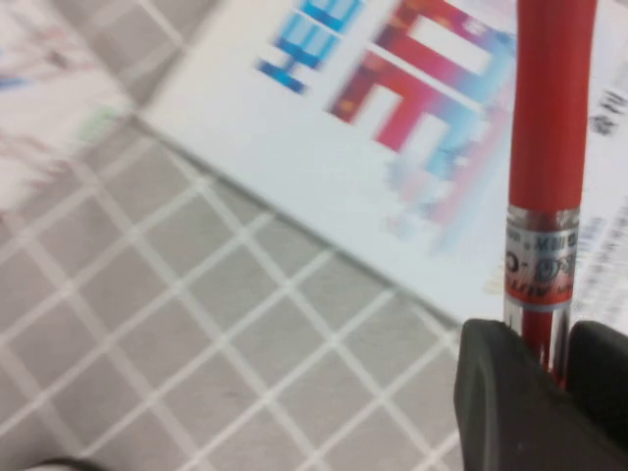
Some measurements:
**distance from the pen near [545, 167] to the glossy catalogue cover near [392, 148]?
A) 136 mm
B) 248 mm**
B

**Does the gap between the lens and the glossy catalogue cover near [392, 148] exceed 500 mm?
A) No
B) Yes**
A

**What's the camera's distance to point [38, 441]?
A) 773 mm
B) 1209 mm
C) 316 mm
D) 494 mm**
C

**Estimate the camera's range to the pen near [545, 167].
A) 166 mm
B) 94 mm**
B

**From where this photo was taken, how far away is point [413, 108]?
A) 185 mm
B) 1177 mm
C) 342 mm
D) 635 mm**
C

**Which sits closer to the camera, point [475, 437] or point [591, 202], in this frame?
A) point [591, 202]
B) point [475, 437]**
B

